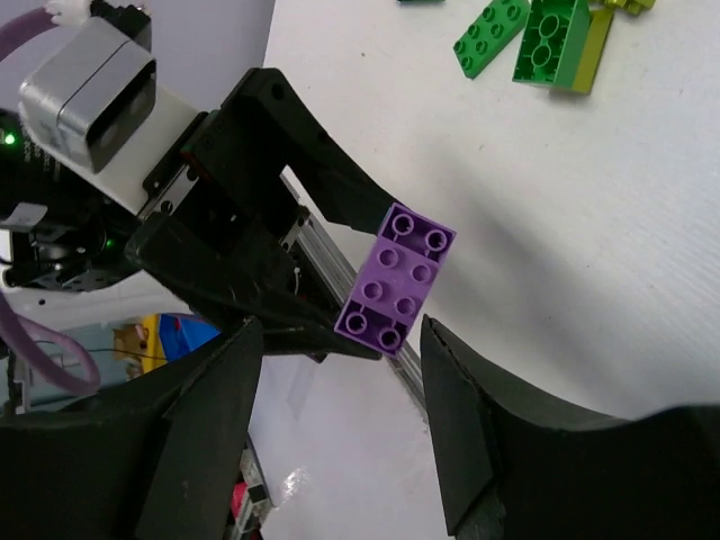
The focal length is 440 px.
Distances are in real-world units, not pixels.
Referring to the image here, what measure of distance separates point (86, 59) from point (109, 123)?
22mm

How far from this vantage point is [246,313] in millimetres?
209

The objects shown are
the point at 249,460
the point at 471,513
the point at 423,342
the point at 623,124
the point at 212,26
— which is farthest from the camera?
the point at 249,460

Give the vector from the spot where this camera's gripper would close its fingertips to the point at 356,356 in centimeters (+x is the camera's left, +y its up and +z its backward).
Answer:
(-0.4, -2.3, -7.1)

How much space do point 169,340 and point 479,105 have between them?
0.931 meters

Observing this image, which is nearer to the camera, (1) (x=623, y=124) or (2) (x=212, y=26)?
(1) (x=623, y=124)

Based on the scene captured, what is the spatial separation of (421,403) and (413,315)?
0.282 meters

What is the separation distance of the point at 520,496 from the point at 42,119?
7.08 inches

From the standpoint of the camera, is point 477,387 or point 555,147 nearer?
point 477,387

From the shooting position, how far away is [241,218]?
0.237 metres

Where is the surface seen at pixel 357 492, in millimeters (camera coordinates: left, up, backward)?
(4, -276, -562)

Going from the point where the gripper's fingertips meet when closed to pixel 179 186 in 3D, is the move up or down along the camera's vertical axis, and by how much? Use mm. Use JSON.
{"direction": "up", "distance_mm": 58}

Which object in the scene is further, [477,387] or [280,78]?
[280,78]

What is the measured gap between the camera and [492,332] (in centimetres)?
36.5

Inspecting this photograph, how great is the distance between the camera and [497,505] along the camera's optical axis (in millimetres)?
69

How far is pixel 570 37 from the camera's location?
9.84 inches

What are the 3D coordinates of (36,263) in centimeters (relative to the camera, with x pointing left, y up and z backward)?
(21.9, 0.9, -29.5)

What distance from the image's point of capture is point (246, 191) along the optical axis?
0.227 meters

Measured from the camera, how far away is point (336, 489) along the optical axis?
0.608 metres

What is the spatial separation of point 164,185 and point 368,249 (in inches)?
12.32

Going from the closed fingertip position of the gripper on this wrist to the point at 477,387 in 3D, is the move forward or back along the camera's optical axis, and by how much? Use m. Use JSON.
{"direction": "back", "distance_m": 0.063}

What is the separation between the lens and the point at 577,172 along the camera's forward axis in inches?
11.54

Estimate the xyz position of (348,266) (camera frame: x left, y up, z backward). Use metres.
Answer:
(0.015, 0.013, -0.540)

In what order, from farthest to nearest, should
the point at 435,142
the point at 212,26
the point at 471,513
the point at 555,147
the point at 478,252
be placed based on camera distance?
the point at 212,26
the point at 435,142
the point at 478,252
the point at 555,147
the point at 471,513

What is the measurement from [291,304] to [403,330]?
0.173 ft

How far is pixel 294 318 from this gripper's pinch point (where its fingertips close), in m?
0.061

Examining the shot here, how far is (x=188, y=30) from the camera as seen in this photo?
0.641 m
